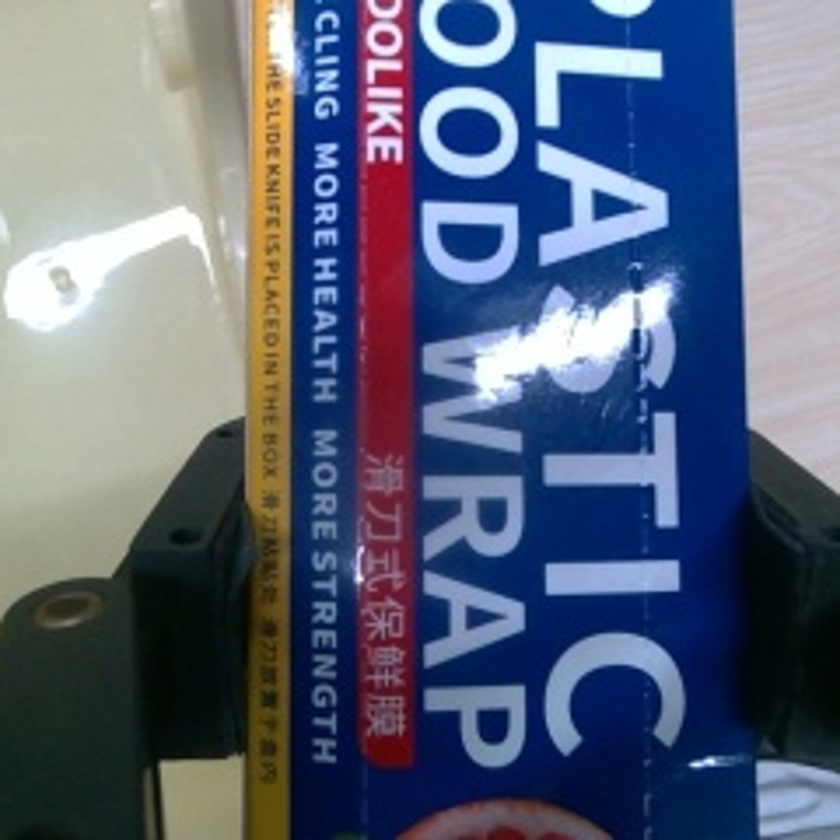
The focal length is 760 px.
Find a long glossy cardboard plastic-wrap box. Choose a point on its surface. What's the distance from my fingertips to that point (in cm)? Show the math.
Where the fingertips would meet: pixel (468, 463), depth ~ 11.2 cm
Long glossy cardboard plastic-wrap box: pixel (498, 470), depth ~ 8.1 cm
Ahead = object depth - fingertip depth = 8.1 - 11.2 = -3.1 cm
Right of the fingertips ~ 0.0 cm
Down from the fingertips ~ -0.1 cm
Distance = sqrt(ahead**2 + right**2 + down**2) = sqrt((-3.1)**2 + 0.0**2 + (-0.1)**2) = 3.1 cm
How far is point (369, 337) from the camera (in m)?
0.08
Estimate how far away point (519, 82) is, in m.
0.09
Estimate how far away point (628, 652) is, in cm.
8.0
